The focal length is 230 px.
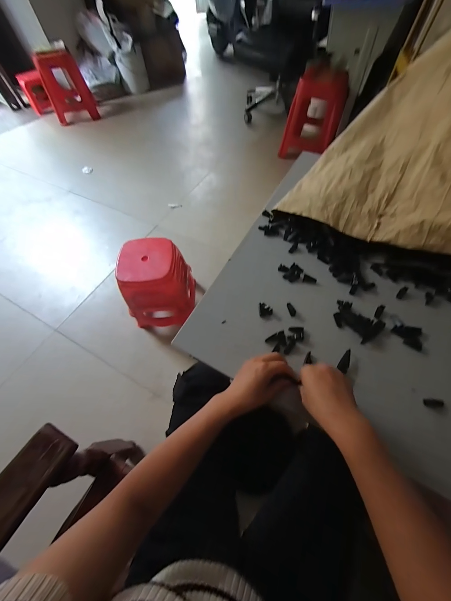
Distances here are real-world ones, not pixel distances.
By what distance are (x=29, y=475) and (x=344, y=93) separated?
8.351 feet

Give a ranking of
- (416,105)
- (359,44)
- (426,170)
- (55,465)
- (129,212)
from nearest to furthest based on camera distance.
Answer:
1. (55,465)
2. (426,170)
3. (416,105)
4. (359,44)
5. (129,212)

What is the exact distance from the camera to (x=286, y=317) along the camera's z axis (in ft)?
1.589

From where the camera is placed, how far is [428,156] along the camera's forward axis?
483 mm

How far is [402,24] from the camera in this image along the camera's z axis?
1.149 metres

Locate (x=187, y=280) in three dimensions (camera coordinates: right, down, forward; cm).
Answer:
(-17.5, -9.2, 105.0)

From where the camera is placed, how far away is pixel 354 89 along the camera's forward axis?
1.420 meters

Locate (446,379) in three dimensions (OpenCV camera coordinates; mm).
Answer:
(401, 143, 414)

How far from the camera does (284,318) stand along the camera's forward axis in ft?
1.587

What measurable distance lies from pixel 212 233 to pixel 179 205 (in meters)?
0.315

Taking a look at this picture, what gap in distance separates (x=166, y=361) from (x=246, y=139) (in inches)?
82.42

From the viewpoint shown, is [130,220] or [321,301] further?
[130,220]

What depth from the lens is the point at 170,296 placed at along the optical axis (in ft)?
3.072

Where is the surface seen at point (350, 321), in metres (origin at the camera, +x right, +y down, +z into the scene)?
(0.256, 0.043, 0.470)

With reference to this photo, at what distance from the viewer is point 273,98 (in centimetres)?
218.9

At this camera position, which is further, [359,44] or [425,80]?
[359,44]

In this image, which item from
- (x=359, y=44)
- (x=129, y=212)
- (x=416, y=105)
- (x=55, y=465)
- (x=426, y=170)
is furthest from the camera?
(x=129, y=212)

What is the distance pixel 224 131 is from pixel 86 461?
255.5cm

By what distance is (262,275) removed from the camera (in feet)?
1.759

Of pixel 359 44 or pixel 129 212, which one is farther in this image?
pixel 129 212

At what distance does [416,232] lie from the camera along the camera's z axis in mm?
465

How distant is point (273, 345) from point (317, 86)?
1.865 m

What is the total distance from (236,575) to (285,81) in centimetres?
291.4
